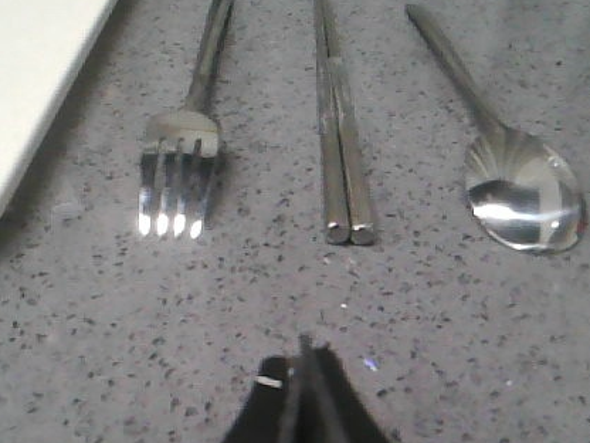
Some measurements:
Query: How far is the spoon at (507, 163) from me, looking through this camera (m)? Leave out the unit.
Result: 0.234
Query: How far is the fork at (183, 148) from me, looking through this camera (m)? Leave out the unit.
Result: 0.217
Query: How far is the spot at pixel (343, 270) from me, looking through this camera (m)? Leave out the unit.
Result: 0.195
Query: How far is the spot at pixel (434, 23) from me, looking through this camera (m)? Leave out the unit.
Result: 0.330
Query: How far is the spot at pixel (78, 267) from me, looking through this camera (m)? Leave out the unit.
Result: 0.189
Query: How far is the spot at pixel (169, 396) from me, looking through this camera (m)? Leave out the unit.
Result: 0.159
